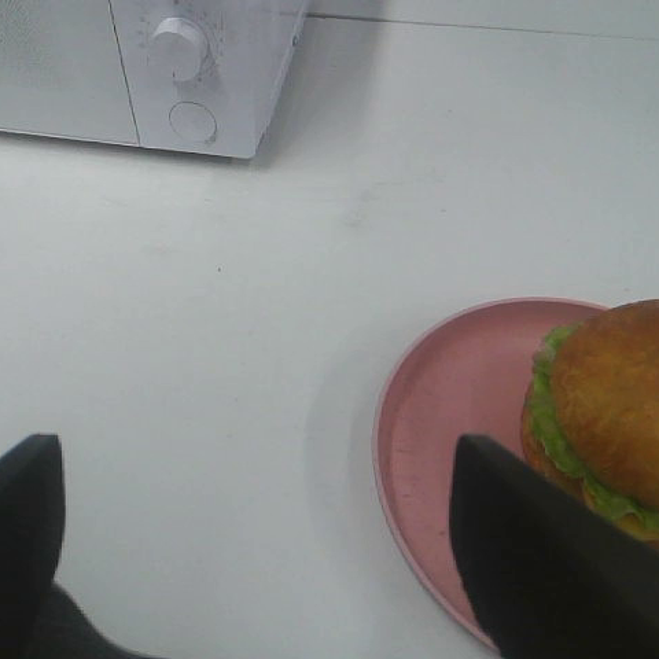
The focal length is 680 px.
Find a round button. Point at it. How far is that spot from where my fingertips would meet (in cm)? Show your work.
Where the fingertips would meet: at (261, 481), depth ≈ 12.0 cm
Round button: at (179, 44), depth ≈ 44.0 cm
Forward = object depth − fingertip depth = 44.0 − 12.0 = 32.0 cm
Right of the fingertips ≈ -5.2 cm
Down from the fingertips ≈ -19.6 cm
Straight-line distance = √(forward² + right² + down²) = √(32.0² + (-5.2)² + (-19.6)²) = 37.9 cm
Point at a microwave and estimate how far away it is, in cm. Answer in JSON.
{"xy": [154, 74], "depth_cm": 48.2}
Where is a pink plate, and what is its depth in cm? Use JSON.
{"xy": [459, 383], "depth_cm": 40.1}
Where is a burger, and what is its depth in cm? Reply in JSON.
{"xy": [611, 401], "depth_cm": 29.3}
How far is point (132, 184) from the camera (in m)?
0.531
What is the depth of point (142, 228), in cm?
50.0
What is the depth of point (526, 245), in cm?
47.5
